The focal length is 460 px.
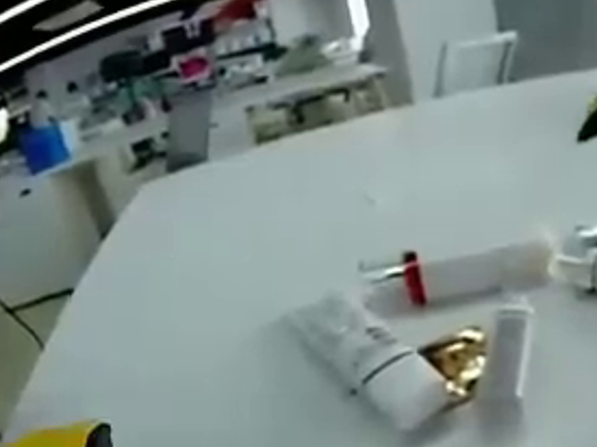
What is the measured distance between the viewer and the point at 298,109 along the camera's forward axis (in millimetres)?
4259

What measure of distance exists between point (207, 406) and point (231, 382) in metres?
0.028

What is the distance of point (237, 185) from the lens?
852mm

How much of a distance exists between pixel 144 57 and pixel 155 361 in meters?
5.163

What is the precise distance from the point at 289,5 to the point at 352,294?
5105 millimetres

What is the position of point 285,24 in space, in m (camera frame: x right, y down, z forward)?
(-0.195, -2.255, 4.913)

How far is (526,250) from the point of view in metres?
0.338

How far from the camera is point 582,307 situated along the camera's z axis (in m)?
0.295

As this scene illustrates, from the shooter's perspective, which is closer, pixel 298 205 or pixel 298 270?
pixel 298 270

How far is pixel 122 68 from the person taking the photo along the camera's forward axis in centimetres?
487.0

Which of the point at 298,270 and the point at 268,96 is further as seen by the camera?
the point at 268,96

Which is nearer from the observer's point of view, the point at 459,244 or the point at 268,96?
the point at 459,244

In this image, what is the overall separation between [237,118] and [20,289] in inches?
67.23

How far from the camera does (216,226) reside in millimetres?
678

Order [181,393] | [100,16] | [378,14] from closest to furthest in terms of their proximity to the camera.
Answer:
[181,393] → [378,14] → [100,16]

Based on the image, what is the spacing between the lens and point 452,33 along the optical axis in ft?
8.436

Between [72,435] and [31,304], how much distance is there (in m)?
2.940

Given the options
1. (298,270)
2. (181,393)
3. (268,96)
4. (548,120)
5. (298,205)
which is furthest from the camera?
(268,96)

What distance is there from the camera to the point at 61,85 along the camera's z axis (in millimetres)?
4960

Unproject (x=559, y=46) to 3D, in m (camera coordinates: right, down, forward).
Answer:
(1.745, -1.237, 2.621)

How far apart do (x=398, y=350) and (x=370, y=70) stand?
252.2 cm

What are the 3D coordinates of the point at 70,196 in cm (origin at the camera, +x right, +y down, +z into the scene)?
(-134.1, -16.0, 245.7)

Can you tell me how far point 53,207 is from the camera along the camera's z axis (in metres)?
2.335
